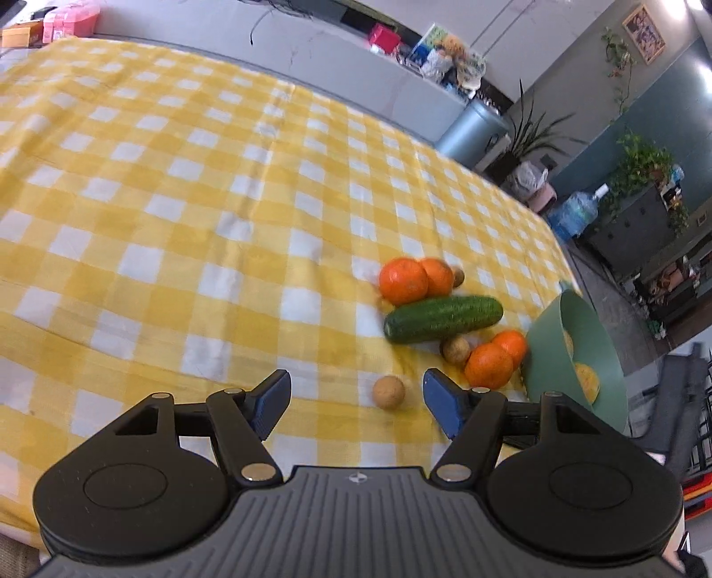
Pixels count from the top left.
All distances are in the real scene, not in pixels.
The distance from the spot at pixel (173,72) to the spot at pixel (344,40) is 50.4 inches.
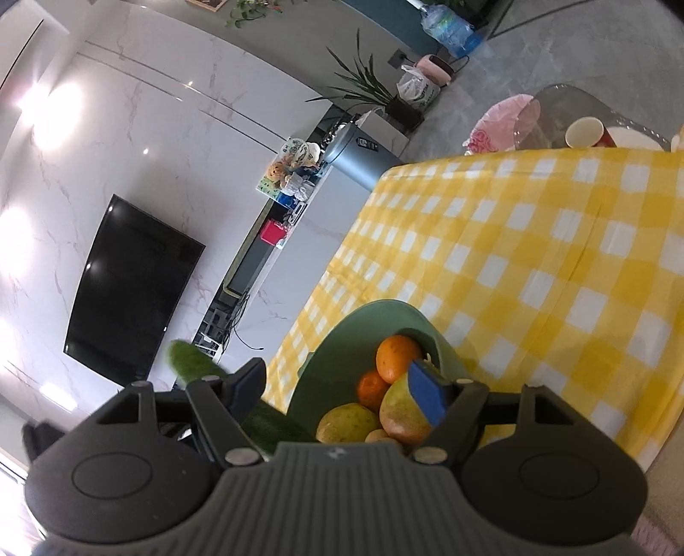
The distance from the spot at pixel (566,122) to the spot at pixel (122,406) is 27.5 inches.
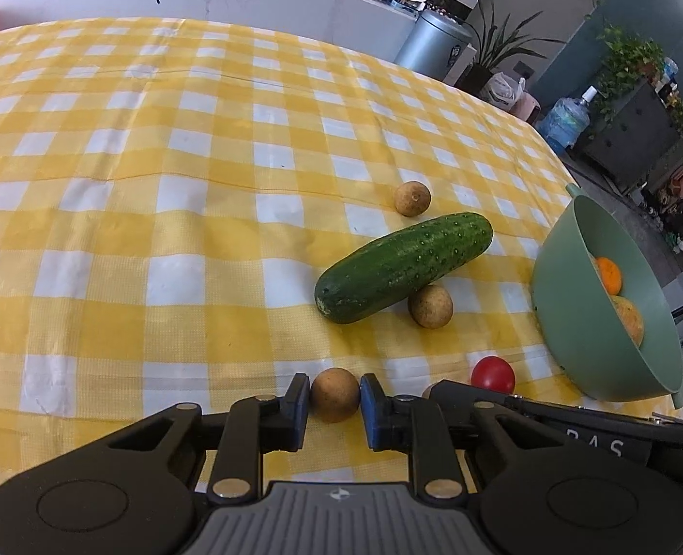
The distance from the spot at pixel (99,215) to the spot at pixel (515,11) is 92.3 inches.
